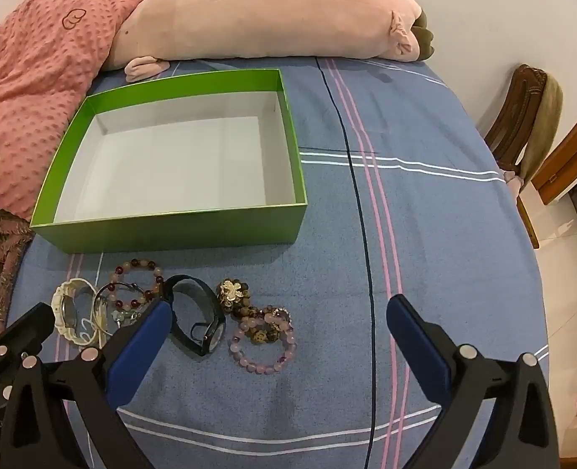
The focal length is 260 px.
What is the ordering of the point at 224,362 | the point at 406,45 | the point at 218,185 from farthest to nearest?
the point at 406,45, the point at 218,185, the point at 224,362

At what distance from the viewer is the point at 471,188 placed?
0.325m

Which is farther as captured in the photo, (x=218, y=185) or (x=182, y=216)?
(x=218, y=185)

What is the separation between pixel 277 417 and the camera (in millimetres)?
187

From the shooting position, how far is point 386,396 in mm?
201

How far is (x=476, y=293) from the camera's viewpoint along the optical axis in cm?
25.4

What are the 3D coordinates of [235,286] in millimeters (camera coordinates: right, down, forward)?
(-46, 46, 221)

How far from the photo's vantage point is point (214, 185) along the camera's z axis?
27.8 cm

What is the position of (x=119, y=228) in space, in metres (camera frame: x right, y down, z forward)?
(-0.145, -0.004, 0.188)

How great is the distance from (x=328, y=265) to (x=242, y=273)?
86 mm

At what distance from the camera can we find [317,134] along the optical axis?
1.084 ft

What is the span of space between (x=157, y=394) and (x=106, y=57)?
1.801 feet

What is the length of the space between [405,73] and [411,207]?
0.378m

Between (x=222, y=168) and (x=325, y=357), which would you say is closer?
(x=325, y=357)

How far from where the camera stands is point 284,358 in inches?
8.25

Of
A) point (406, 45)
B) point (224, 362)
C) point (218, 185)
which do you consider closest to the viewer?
point (224, 362)

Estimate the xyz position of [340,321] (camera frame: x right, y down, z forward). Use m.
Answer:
(0.050, 0.082, 0.232)

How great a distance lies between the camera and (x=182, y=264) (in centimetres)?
23.9

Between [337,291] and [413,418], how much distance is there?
16.4 centimetres

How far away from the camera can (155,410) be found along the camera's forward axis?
17.4cm

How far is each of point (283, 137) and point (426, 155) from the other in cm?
22.6

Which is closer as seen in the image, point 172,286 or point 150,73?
point 172,286

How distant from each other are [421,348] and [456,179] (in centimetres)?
34.9
